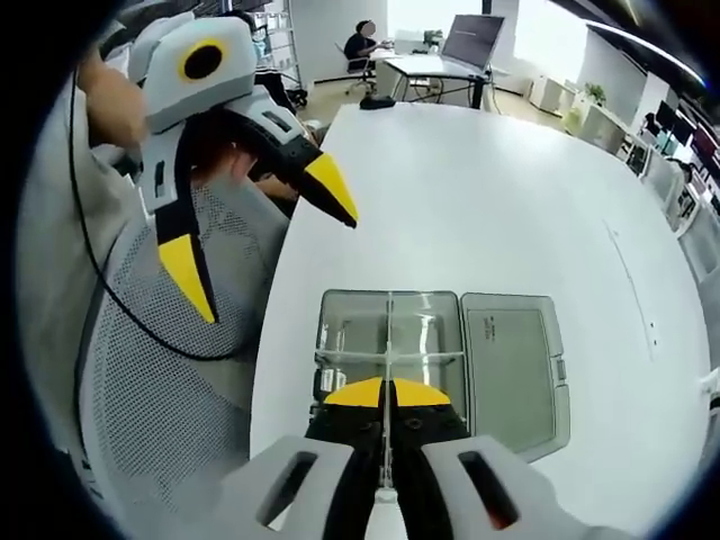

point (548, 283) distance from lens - 24.7 centimeters
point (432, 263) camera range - 26.7 centimeters
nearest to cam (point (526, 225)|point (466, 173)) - Point (526, 225)
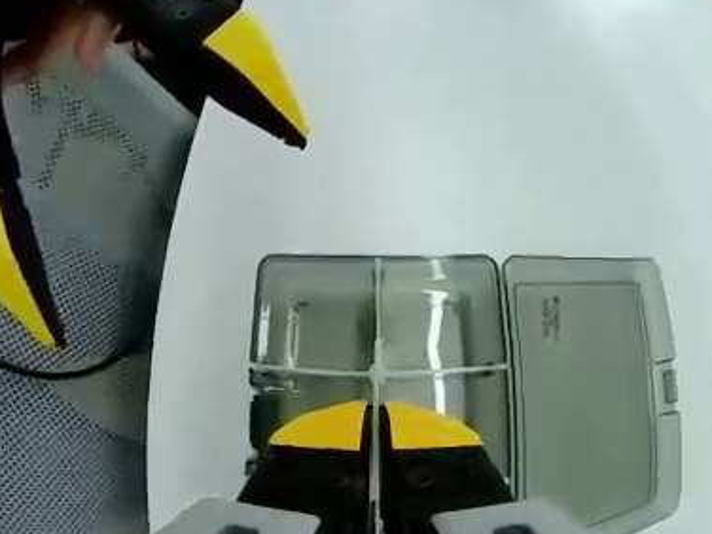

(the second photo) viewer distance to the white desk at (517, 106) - 27.7 centimeters
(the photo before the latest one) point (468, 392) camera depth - 16.1 centimeters
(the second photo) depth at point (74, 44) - 11.3 centimeters
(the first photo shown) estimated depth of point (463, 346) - 18.1 centimeters
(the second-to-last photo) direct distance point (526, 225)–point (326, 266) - 28.9 centimeters
